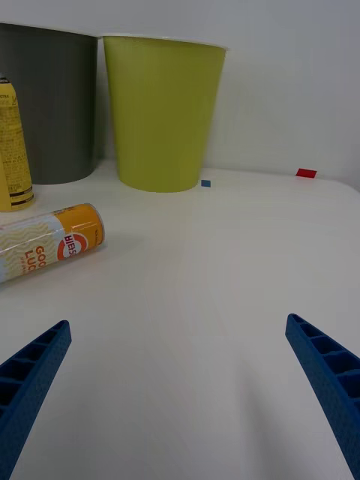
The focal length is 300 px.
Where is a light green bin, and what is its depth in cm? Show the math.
Position in the image: (163, 112)
Opposite edges: (152, 191), (165, 40)
Apparent size = √((165 - 152)² + (191 - 40)²) = 152 px
Real size ≈ 22.4 cm
Depth = focal length · real size / apparent size = 300 · 22.4 / 152 = 44.2 cm
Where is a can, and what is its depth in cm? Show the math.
Position in the image: (46, 241)
Opposite edges: (37, 215), (55, 263)
Apparent size = √((55 - 37)² + (263 - 215)²) = 51 px
Real size ≈ 5.2 cm
Depth = focal length · real size / apparent size = 300 · 5.2 / 51 = 30.6 cm
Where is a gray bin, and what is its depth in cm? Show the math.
Position in the image: (49, 105)
Opposite edges: (49, 29), (49, 184)
Apparent size = 184 - 29 = 155 px
Real size ≈ 22.5 cm
Depth = focal length · real size / apparent size = 300 · 22.5 / 155 = 43.5 cm
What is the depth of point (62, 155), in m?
0.494
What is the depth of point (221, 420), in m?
0.195
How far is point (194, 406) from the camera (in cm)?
20.2
